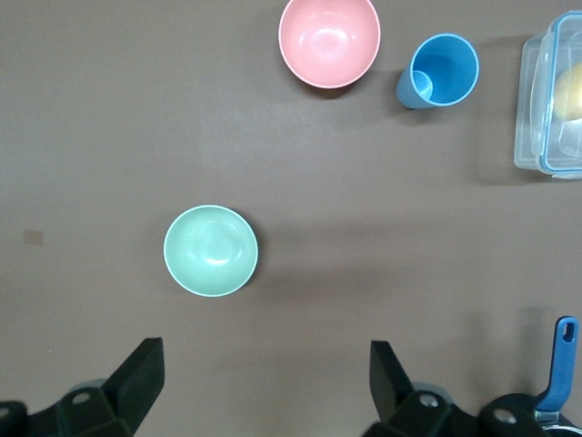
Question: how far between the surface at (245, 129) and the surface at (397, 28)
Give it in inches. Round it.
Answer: 11in

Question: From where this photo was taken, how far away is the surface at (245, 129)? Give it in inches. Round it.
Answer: 21in

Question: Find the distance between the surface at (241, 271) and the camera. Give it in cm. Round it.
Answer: 54cm

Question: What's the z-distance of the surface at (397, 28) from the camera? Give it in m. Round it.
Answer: 0.51m

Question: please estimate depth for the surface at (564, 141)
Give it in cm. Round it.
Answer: 49cm

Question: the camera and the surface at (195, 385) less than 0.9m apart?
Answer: yep

